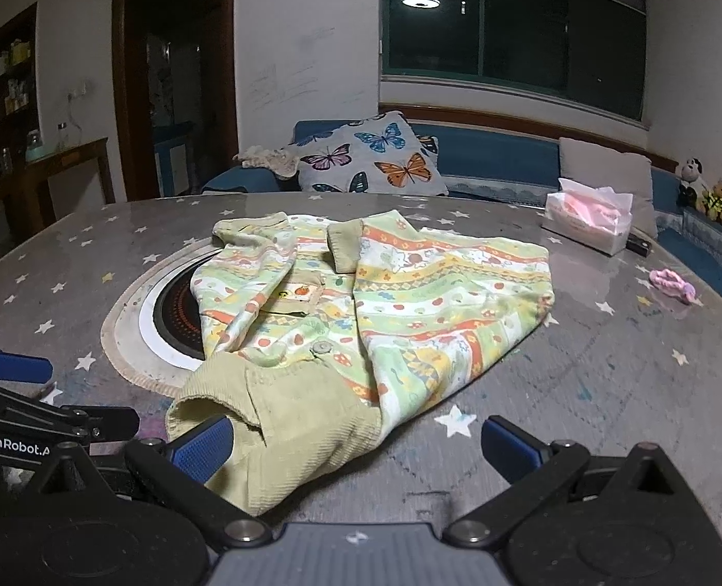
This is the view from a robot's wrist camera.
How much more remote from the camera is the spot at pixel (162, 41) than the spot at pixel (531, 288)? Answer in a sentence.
Measured from the camera, the spot at pixel (162, 41) sits behind the spot at pixel (531, 288) by 2.61 metres.
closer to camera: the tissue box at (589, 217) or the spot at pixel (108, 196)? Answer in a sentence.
Of the tissue box at (589, 217) and the spot at pixel (108, 196), the one in front from the camera's view is the tissue box at (589, 217).
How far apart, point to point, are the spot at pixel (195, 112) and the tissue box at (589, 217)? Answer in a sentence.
In the real scene, the spot at pixel (195, 112) and the tissue box at (589, 217) are separated by 4.07 metres, point to point.
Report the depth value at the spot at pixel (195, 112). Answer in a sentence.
The spot at pixel (195, 112) lies at roughly 3.47 metres from the camera.
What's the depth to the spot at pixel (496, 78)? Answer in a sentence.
The camera sees the spot at pixel (496, 78) at a depth of 2.38 metres.
